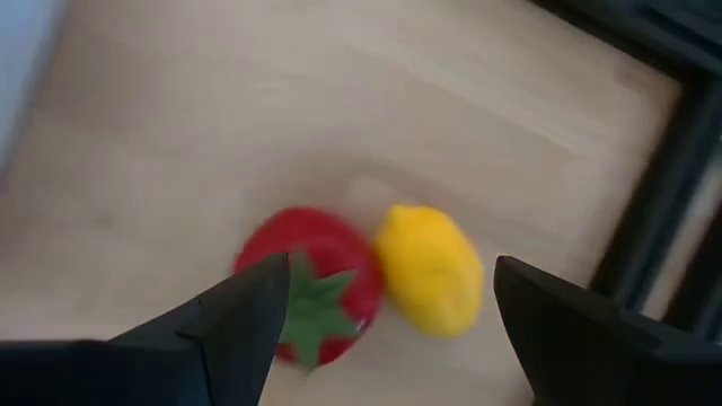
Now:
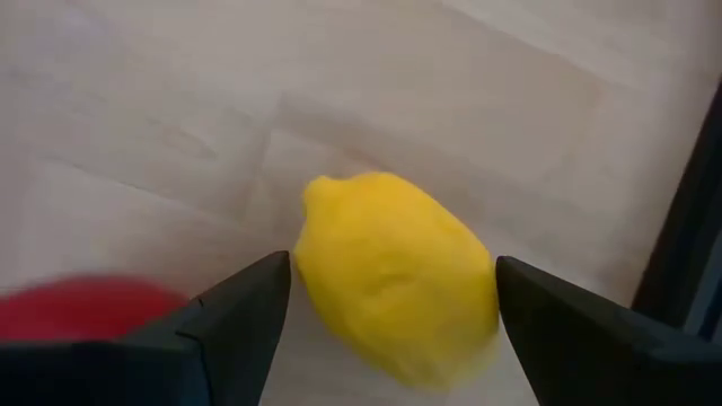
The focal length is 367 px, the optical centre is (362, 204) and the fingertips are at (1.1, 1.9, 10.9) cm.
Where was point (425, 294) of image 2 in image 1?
[452, 283]
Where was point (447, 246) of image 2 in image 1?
[462, 258]
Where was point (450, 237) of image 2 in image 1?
[463, 254]
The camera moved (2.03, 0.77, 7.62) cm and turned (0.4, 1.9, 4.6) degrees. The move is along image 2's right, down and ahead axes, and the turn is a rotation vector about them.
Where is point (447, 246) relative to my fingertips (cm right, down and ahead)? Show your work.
Same point in image 1: (462, 258)
Lens distortion: small
Corrected for the turn = (462, 258) rotated by (-0.4, -1.9, -4.6) degrees = (453, 252)
Disparity in x = 453 - 447 = 6 px, too small to triangulate
Estimated depth: about 9.6 cm
Right of the camera = (x - centre x) * depth / focal length = (447 - 362) * 9.6 / 367 = 2.2 cm
Down from the camera = (y - centre y) * depth / focal length = (246 - 204) * 9.6 / 367 = 1.1 cm
Offset = (right, down, depth) - fingertips = (2.2, 1.1, 9.6) - (1.1, 1.9, 10.9) = (1.1, -0.8, -1.3) cm
Between the fingers? maybe
